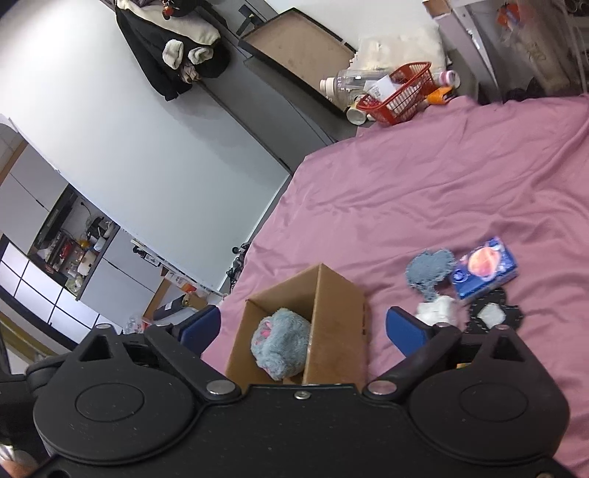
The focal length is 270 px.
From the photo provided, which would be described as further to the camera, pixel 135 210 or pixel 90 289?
pixel 90 289

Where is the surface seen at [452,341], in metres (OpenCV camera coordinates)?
(0.048, 0.032, 0.073)

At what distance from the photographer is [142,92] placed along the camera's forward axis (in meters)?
1.156

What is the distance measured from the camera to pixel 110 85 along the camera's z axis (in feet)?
3.363

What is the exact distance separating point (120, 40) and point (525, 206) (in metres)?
1.845

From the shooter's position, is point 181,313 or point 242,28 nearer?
point 242,28

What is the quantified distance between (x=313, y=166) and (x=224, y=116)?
3.650 feet

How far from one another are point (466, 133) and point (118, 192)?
147.9cm

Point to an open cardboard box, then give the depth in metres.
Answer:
[334,312], 0.278 metres

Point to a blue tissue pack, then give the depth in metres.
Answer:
(485,266), 0.228 metres

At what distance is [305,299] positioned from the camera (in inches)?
14.16

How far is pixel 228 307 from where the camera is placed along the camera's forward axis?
1.860ft

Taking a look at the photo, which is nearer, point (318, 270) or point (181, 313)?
point (318, 270)

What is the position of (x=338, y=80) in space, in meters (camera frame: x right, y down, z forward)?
(0.103, -0.462, 0.686)

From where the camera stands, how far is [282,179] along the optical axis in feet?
5.900

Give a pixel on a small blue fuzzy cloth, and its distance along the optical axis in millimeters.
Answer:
(428, 270), 277 millimeters

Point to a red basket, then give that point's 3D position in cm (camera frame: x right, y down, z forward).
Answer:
(401, 93), at (21.6, -32.3, 51.2)

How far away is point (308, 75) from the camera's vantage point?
73.5cm

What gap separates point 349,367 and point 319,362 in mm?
43

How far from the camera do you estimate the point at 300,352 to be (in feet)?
1.055

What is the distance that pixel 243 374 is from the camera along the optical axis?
0.326 metres
